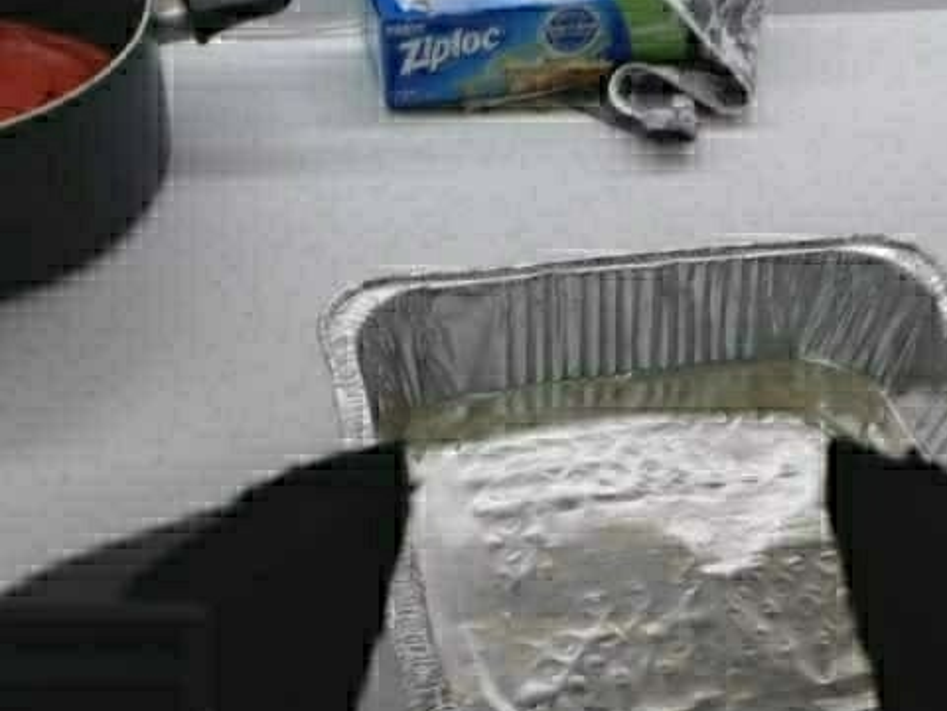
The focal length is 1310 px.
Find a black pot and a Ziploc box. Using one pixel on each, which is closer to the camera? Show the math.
Black pot: at (85, 158), depth ≈ 59.2 cm
Ziploc box: at (466, 26), depth ≈ 71.9 cm
Compare the depths: 59.2 < 71.9
Closer to the camera: black pot
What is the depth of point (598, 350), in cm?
62.7
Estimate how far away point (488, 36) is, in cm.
72.8
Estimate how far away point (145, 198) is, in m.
0.65
